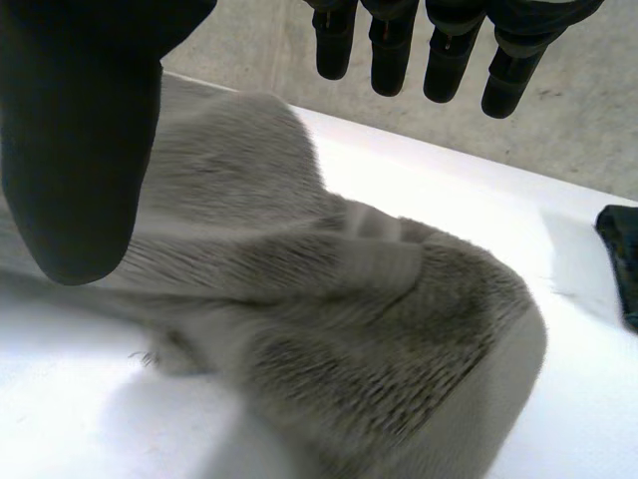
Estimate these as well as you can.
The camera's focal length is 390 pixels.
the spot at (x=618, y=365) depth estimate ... 20 cm
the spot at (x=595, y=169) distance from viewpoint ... 56 cm
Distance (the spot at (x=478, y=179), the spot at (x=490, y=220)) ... 14 cm
